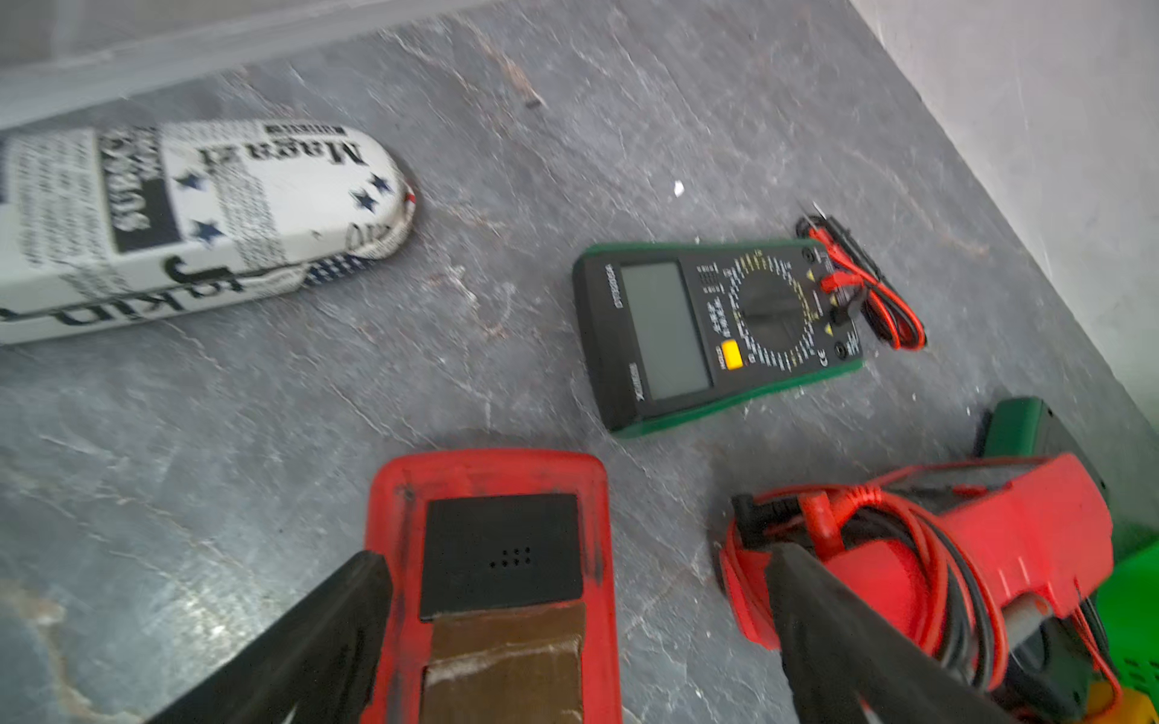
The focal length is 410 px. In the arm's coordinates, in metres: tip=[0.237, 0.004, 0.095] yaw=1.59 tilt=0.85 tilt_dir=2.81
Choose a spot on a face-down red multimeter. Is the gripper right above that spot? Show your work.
Face-down red multimeter: pixel (495, 475)
Spot straight below the gripper: (526, 547)
Gap right in the image ~ -0.012 m
Gap up in the image ~ 0.022 m
Image right, in the arm's axes = (cos(yaw), sin(yaw)) = (cos(1.59), sin(1.59)) = (-0.019, 1.000)
Image up, in the arm's axes = (-sin(yaw), cos(yaw)) = (-1.000, -0.019)
Move = gap right * image right + gap up * image up = -0.012 * (-0.019, 1.000) + 0.022 * (-1.000, -0.019) = (-0.022, -0.012) m
Goal = tip + move = (0.237, 0.004) + (-0.022, -0.012) = (0.215, -0.008) m
Length of the move = sqrt((-0.022)**2 + (-0.012)**2) = 0.025 m
Lined up (within 0.02 m)? 0.025 >= 0.02, so no
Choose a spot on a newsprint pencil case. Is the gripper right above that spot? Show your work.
Newsprint pencil case: pixel (188, 207)
Spot straight below the gripper: (526, 547)
Gap right in the image ~ -0.116 m
Gap up in the image ~ 0.100 m
Image right, in the arm's axes = (cos(yaw), sin(yaw)) = (cos(1.59), sin(1.59)) = (-0.019, 1.000)
Image up, in the arm's axes = (-sin(yaw), cos(yaw)) = (-1.000, -0.019)
Move = gap right * image right + gap up * image up = -0.116 * (-0.019, 1.000) + 0.100 * (-1.000, -0.019) = (-0.098, -0.118) m
Goal = tip + move = (0.237, 0.004) + (-0.098, -0.118) = (0.139, -0.114) m
Length of the move = sqrt((-0.098)**2 + (-0.118)**2) = 0.153 m
Lined up (within 0.02 m)? 0.153 >= 0.02, so no
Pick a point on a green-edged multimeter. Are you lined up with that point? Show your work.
Green-edged multimeter: pixel (721, 332)
Spot straight below the gripper: (526, 547)
Gap right in the image ~ 0.100 m
Gap up in the image ~ 0.088 m
Image right, in the arm's axes = (cos(yaw), sin(yaw)) = (cos(1.59), sin(1.59)) = (-0.019, 1.000)
Image up, in the arm's axes = (-sin(yaw), cos(yaw)) = (-1.000, -0.019)
Move = gap right * image right + gap up * image up = 0.100 * (-0.019, 1.000) + 0.088 * (-1.000, -0.019) = (-0.090, 0.098) m
Goal = tip + move = (0.237, 0.004) + (-0.090, 0.098) = (0.147, 0.102) m
Length of the move = sqrt((-0.090)**2 + 0.098**2) = 0.133 m
Lined up (within 0.02 m)? 0.133 >= 0.02, so no
